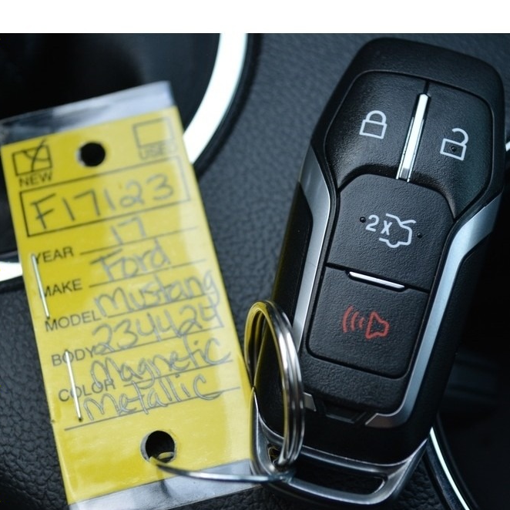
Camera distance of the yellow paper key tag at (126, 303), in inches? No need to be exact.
8 in

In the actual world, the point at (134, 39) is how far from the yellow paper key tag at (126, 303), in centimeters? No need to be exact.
6 cm

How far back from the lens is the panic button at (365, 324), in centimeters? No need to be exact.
17 cm

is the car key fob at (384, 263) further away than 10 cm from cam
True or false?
True

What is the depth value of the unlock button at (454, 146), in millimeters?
181 mm

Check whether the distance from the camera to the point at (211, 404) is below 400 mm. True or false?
True

